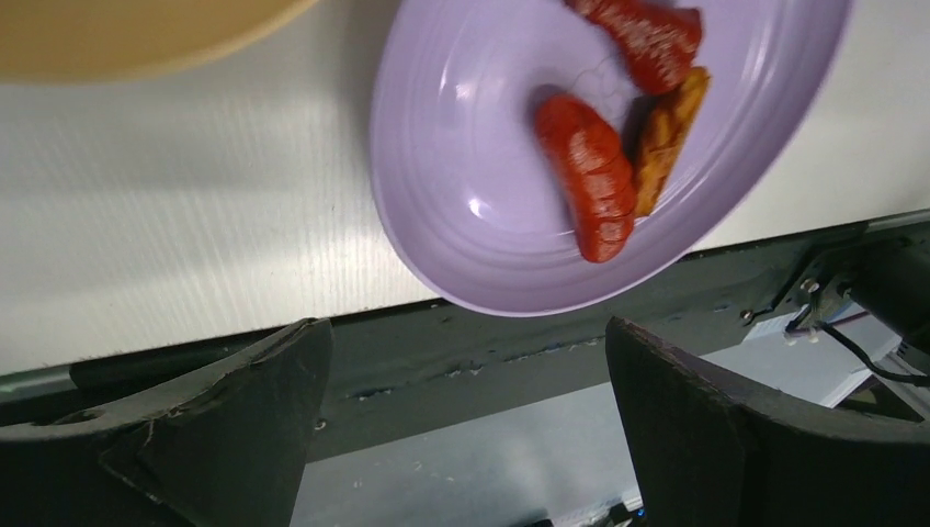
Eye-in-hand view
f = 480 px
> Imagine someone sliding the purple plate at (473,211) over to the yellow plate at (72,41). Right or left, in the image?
left
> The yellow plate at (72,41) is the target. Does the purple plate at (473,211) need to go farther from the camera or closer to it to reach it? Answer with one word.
closer
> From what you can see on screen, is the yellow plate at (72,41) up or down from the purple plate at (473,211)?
up
